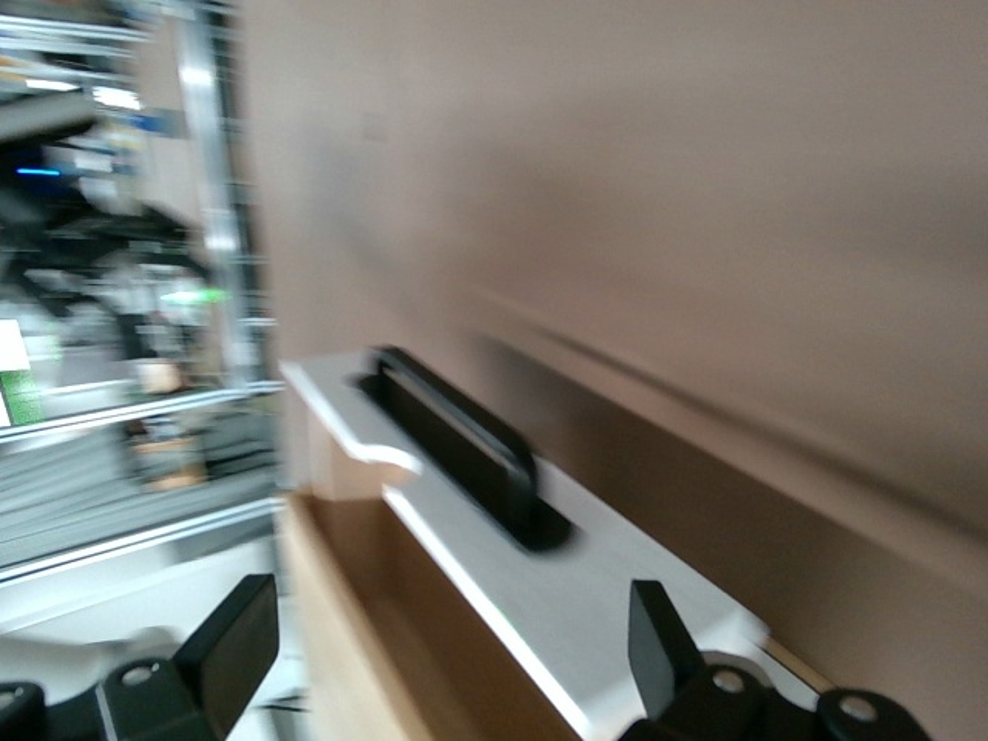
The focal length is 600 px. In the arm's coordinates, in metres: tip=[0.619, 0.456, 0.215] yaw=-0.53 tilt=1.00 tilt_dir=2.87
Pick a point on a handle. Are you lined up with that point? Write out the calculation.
Handle: at (459, 450)
Where the gripper would land if lowered vertically: (855, 414)
Error right in the image: about -0.131 m
Error up in the image: about -0.033 m
Image right, in the arm's axes = (cos(yaw), sin(yaw)) = (cos(-0.53), sin(-0.53)) = (0.863, -0.506)
Image up, in the arm's axes = (-sin(yaw), cos(yaw)) = (0.506, 0.863)
Move = error right * image right + error up * image up = -0.131 * (0.863, -0.506) + (-0.033) * (0.506, 0.863) = (-0.130, 0.038) m
Goal = tip + move = (0.619, 0.456) + (-0.130, 0.038) = (0.489, 0.494) m
Distance to move = sqrt((-0.130)^2 + 0.038^2) = 0.135 m
Lined up (within 0.02 m)? 0.135 >= 0.02, so no
